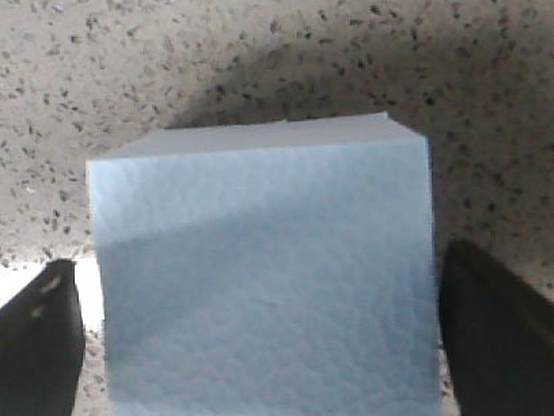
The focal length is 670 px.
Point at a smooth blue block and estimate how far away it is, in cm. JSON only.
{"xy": [264, 250], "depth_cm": 11.8}
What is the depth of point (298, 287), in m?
0.12
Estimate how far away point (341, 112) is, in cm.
17.6
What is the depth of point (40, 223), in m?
0.18
